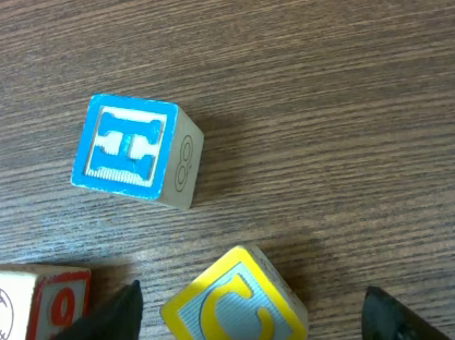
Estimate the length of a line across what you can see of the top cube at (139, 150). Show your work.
True size ≈ 3.0 cm
Endpoints: (130, 195), (150, 100)
Size in the image = √((150 - 130)² + (195 - 100)²) = 97 px
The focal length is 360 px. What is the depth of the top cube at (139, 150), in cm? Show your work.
Distance from the camera = focal length · true size / size in the image = 360 · 3.0 / 97 = 11.1 cm
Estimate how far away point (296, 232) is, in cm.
12.7
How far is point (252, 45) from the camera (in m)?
0.145
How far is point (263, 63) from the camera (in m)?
0.142
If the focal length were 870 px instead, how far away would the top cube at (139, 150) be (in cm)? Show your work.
Distance from the camera = focal length · true size / size in the image = 870 · 3.0 / 97 = 26.9 cm
